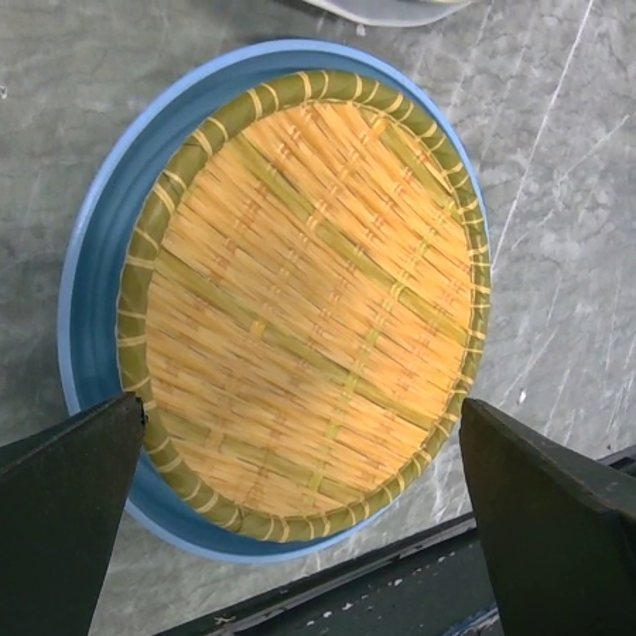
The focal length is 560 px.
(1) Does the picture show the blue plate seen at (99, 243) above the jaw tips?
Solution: Yes.
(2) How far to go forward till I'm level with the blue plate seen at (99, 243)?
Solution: 37 millimeters in the pointing direction.
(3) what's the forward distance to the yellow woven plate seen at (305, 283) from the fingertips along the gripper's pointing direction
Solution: Around 73 millimeters to go.
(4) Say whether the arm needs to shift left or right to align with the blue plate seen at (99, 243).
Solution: Going by the photo, left.
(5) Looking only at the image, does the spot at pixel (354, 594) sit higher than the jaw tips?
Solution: No.
